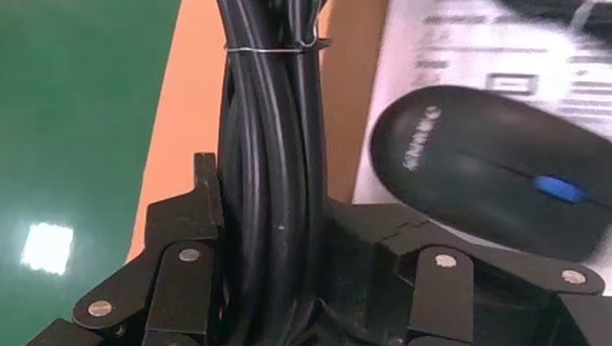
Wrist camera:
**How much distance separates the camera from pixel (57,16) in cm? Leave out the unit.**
161

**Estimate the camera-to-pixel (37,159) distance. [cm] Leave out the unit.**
154

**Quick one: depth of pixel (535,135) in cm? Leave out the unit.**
28

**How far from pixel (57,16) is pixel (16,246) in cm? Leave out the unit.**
63

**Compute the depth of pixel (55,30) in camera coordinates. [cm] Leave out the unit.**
160

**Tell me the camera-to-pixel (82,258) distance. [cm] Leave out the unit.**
144

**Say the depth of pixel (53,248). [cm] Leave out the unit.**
148

